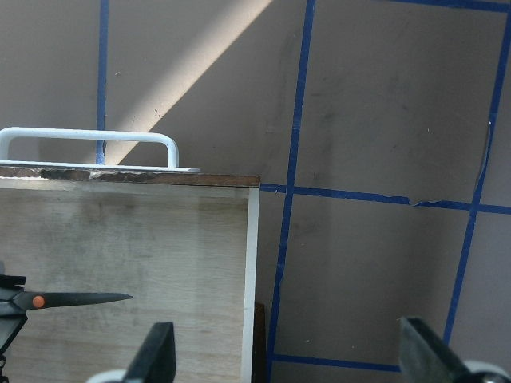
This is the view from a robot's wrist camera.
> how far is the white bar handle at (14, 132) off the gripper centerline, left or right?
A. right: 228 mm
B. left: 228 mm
B. left: 228 mm
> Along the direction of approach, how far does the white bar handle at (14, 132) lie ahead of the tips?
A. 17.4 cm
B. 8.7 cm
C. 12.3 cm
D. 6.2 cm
A. 17.4 cm
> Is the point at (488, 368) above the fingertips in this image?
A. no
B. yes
A. no
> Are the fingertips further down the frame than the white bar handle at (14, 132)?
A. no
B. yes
B. yes
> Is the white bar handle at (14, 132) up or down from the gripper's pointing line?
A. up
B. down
A. up
